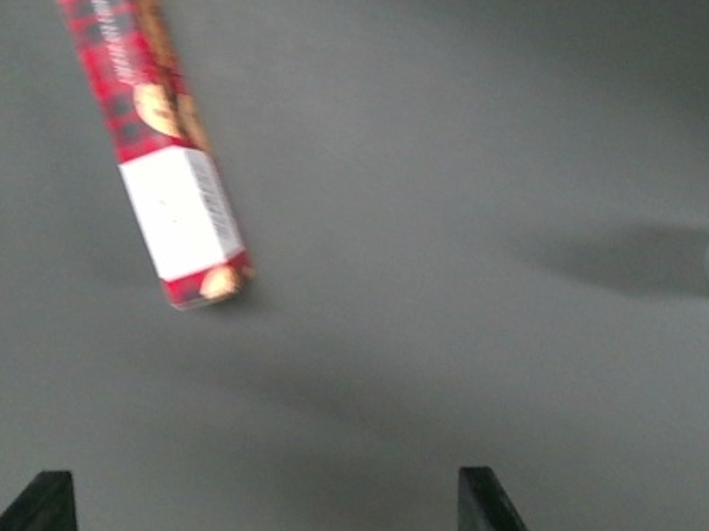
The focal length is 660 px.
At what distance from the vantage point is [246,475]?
48.8cm

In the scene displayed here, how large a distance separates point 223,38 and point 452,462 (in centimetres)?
35.3

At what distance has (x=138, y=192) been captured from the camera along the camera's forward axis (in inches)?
15.18

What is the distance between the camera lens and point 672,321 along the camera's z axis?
50.5 cm

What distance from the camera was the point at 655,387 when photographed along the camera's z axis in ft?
1.68

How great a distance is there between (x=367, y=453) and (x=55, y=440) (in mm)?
233

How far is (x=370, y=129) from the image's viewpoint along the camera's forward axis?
0.47 meters

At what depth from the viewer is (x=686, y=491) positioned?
0.52 meters

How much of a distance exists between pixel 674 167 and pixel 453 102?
168 mm

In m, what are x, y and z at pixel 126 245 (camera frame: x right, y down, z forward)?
(-0.165, -0.015, 0.466)

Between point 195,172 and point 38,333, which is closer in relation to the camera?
point 195,172

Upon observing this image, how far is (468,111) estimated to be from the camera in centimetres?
47.5

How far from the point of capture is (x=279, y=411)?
1.591 feet

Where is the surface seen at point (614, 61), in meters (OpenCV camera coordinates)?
(0.185, -0.146, 0.480)

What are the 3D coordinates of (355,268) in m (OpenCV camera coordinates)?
(0.000, 0.002, 0.479)

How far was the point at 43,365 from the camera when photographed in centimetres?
46.9

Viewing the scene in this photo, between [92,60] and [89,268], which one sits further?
[89,268]

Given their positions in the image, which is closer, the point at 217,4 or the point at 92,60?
the point at 92,60

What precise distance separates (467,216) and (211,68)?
21.2 centimetres

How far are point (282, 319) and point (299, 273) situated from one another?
1.41 inches

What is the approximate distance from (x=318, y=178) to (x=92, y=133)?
165 mm
